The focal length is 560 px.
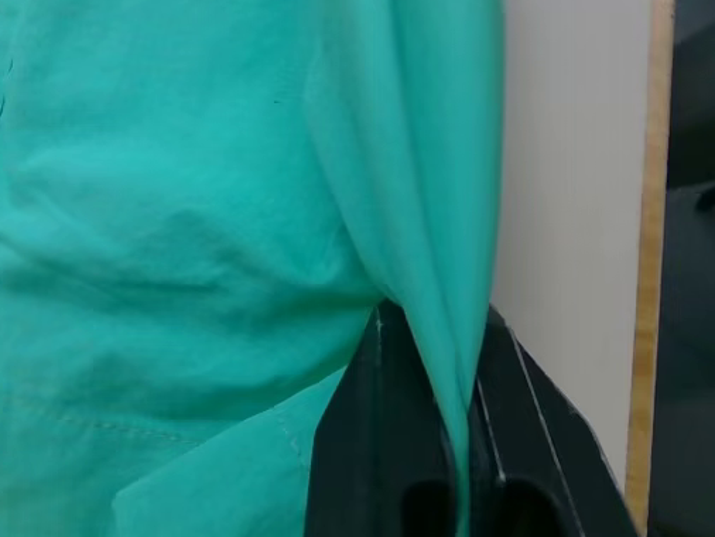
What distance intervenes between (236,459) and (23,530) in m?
0.05

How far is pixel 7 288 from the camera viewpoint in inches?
4.67

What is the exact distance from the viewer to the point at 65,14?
13.0 cm

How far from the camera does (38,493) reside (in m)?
0.11

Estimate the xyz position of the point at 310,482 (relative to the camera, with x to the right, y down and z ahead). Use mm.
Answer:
(-5, 24, 62)

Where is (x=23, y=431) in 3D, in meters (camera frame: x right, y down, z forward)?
(-0.066, 0.032, 0.110)

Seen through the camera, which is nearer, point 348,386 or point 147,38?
point 348,386

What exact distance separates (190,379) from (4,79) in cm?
9.0

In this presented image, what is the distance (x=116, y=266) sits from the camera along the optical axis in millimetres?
107

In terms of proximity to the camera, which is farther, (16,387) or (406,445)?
(16,387)

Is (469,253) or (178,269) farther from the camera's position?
(178,269)

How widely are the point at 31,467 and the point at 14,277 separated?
0.04 meters

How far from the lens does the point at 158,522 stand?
9.5 centimetres

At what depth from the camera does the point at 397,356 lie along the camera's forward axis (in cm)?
6.9

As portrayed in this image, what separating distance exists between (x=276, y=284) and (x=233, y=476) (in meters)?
0.03

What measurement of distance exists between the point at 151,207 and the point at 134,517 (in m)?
0.06

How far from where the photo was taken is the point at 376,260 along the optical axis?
85 mm

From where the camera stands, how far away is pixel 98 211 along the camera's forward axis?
112mm

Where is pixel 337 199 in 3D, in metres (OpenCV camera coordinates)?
(-0.004, -0.012, 0.095)

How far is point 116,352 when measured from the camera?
0.11 meters
